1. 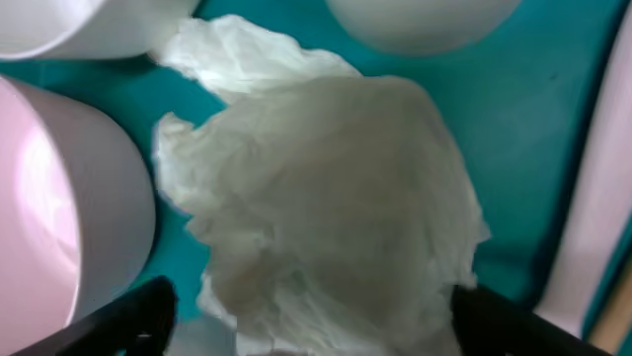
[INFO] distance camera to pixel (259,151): 0.075 m.
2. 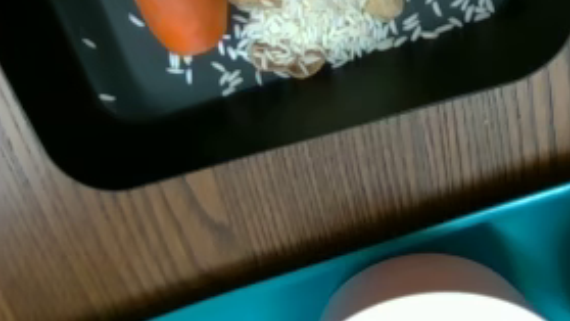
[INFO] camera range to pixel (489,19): 0.246 m.
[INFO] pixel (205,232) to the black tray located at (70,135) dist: 0.080 m.
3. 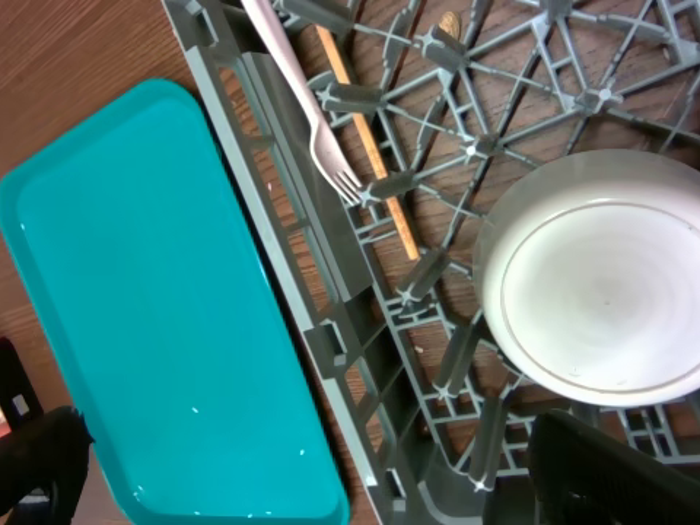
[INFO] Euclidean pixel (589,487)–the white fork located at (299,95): 0.261 m.
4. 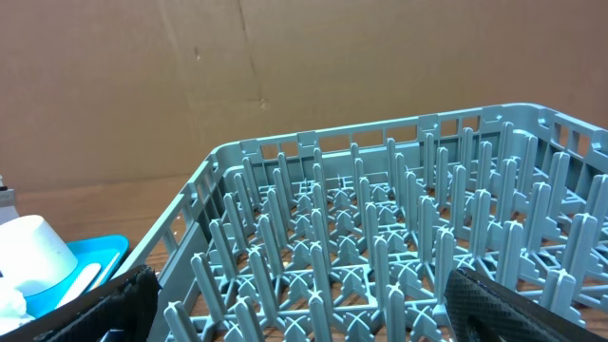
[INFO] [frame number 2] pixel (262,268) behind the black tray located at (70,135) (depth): 0.060 m.
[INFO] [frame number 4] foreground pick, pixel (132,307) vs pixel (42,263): Pixel (132,307).
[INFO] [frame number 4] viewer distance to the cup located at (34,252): 0.379 m.
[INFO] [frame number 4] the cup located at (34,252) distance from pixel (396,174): 0.486 m.
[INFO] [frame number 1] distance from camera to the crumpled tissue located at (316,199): 0.074 m.
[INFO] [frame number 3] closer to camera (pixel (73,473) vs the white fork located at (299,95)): Pixel (73,473).
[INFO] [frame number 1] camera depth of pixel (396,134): 0.074 m.
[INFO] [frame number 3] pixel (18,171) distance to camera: 0.438 m.
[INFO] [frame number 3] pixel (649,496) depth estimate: 0.068 m.
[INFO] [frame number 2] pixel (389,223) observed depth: 0.294 m.
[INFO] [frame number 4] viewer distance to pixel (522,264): 0.302 m.
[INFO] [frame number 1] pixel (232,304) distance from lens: 0.085 m.
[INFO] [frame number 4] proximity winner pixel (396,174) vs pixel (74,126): Pixel (396,174).
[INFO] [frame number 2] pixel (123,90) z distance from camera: 0.266 m.
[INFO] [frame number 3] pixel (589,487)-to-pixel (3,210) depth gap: 0.382 m.
